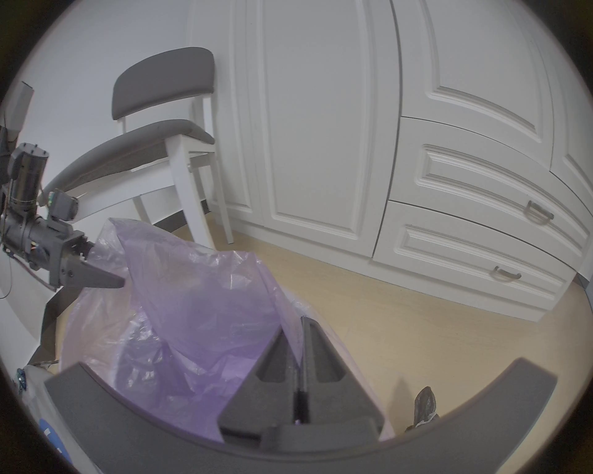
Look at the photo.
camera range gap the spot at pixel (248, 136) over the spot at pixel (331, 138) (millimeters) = 109
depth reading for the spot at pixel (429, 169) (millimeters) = 255
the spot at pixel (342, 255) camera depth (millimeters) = 496
